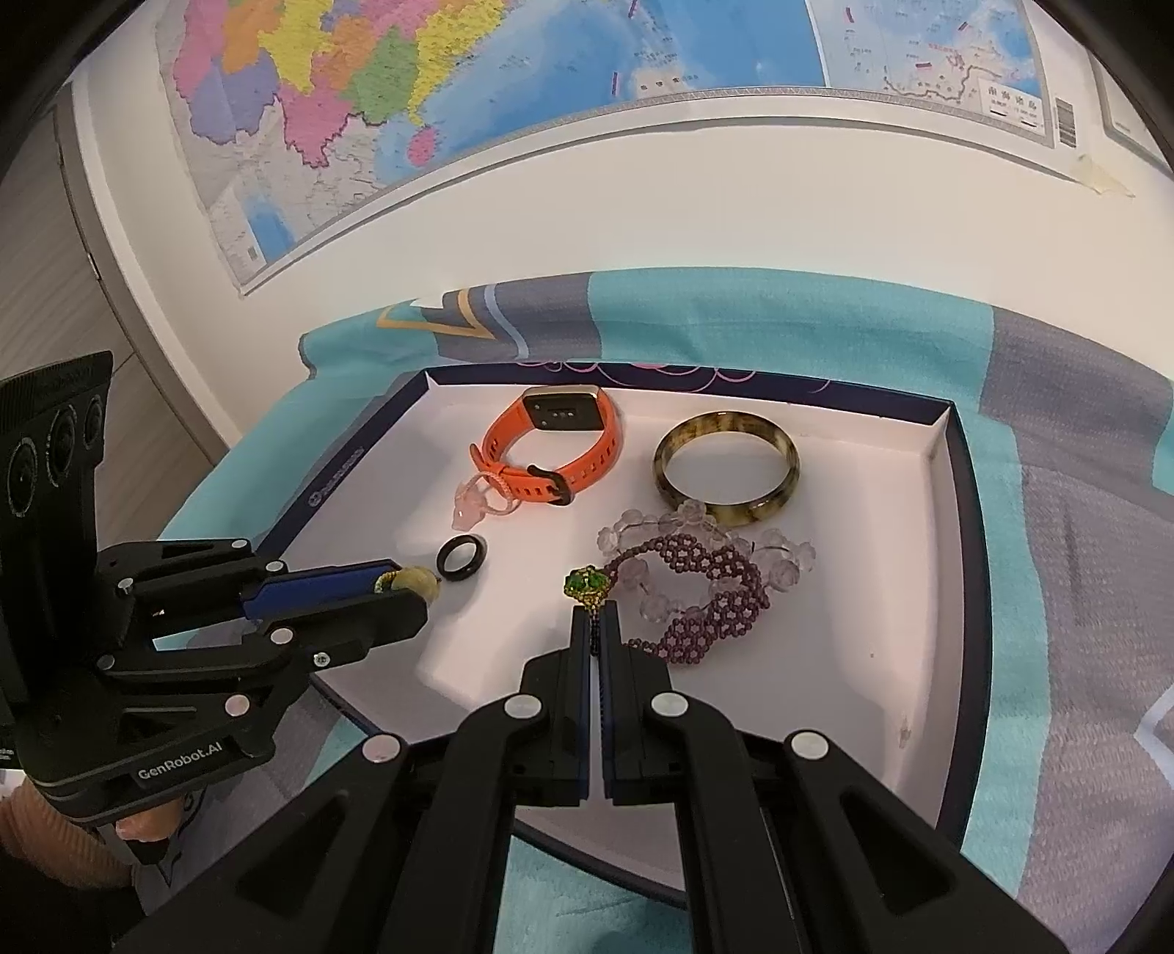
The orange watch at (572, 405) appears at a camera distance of 22 centimetres.
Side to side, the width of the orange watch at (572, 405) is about 6 centimetres.
